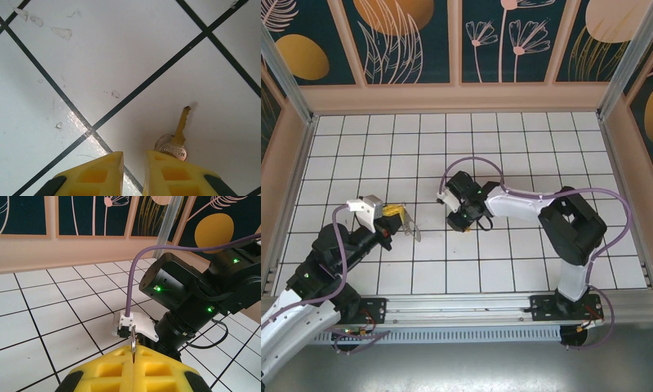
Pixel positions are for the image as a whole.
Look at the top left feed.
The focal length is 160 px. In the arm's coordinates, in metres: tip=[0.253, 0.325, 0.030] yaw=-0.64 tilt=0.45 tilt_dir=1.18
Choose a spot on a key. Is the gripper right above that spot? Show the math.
Key: at (177, 137)
Going straight down, the gripper lands at: (136, 148)
Offset right in the picture: about 0.028 m
Offset up in the picture: about 0.008 m
Picture right, in the arm's axes = (cos(yaw), sin(yaw)) = (cos(-0.64), sin(-0.64)) = (0.802, -0.597)
Picture up, in the arm's axes = (-sin(yaw), cos(yaw)) = (0.597, 0.802)
Move = offset right * picture right + offset up * picture up = 0.028 * (0.802, -0.597) + 0.008 * (0.597, 0.802) = (0.027, -0.010) m
New position = tip + move = (0.253, 0.325) + (0.027, -0.010) = (0.280, 0.315) m
Distance to move = sqrt(0.027^2 + (-0.010)^2) = 0.029 m
Lined up (within 0.02 m)? 0.029 >= 0.02, so no
